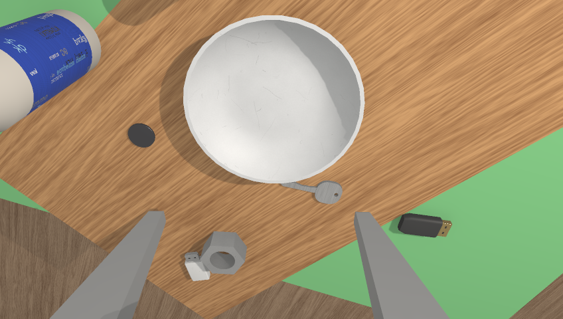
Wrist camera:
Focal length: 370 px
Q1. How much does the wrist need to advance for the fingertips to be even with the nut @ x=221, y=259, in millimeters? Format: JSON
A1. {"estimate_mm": 130}

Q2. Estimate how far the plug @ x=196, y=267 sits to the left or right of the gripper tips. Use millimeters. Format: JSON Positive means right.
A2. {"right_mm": -79}

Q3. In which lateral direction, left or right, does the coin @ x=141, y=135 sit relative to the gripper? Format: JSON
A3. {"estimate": "left"}

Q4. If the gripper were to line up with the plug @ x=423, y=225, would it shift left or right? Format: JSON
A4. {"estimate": "right"}

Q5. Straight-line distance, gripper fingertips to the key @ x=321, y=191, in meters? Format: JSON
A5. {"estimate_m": 0.17}

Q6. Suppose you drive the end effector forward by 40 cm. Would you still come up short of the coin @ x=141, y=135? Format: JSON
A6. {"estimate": false}

